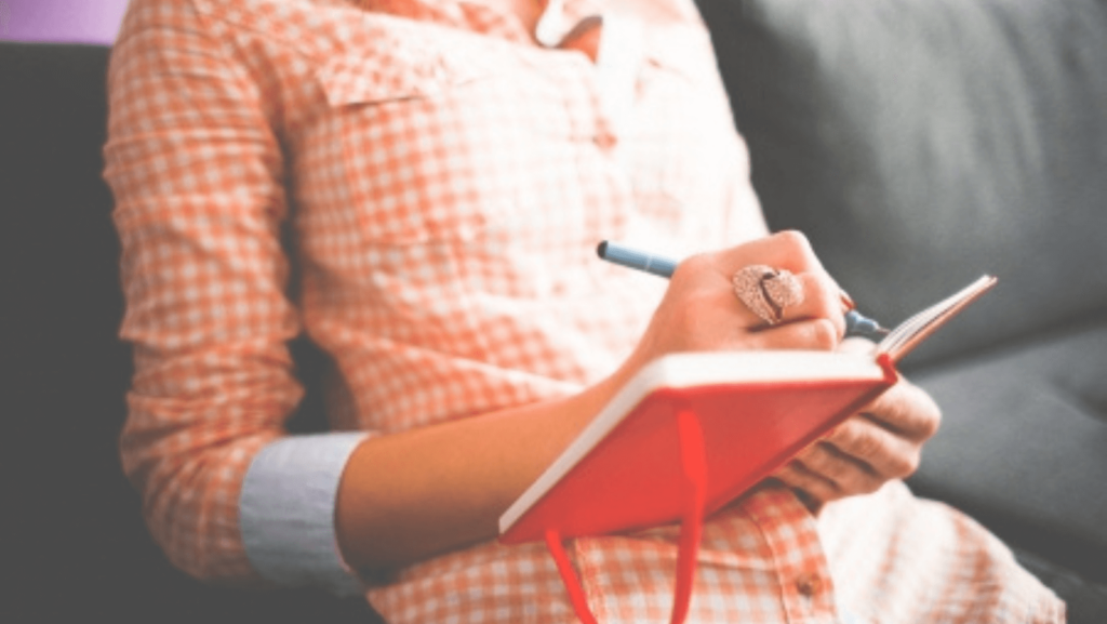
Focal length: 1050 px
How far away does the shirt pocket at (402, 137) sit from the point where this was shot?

I'd estimate 58.8 centimetres.

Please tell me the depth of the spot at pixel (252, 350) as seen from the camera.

It's roughly 58.1 centimetres from the lens.

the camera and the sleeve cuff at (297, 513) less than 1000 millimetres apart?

yes

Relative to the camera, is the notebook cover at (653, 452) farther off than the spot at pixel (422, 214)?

no

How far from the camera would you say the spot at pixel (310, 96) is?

The depth is 59.1 centimetres.

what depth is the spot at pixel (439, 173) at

I'd say 58.7 centimetres.

